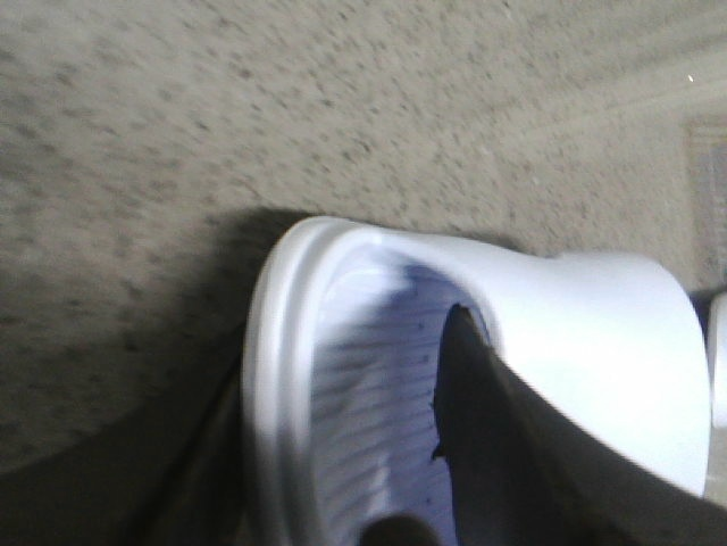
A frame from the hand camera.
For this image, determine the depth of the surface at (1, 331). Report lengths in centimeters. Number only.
9.6
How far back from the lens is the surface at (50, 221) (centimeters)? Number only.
10.3
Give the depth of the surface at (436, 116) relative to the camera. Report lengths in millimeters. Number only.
185
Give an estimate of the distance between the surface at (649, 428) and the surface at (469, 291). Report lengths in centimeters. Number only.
7.8
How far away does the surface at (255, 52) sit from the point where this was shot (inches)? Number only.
5.4
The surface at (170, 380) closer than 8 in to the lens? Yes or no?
yes
